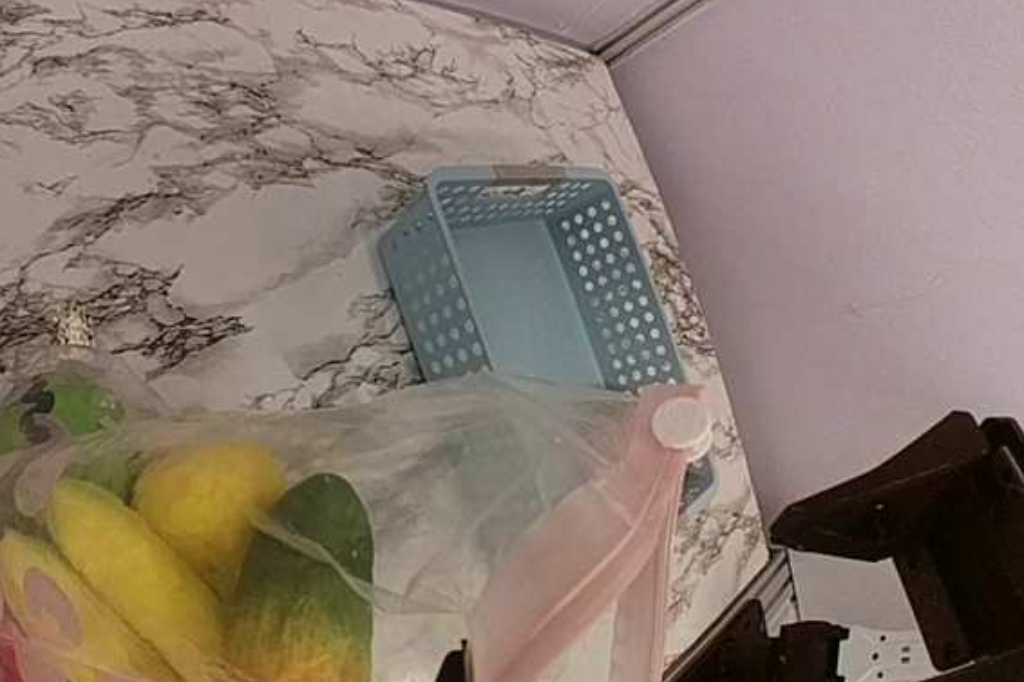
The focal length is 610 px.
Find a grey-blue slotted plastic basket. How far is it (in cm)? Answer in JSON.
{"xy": [516, 268], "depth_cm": 51.7}
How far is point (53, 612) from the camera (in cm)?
19.8
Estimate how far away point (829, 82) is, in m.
0.583
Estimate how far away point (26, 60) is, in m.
0.294
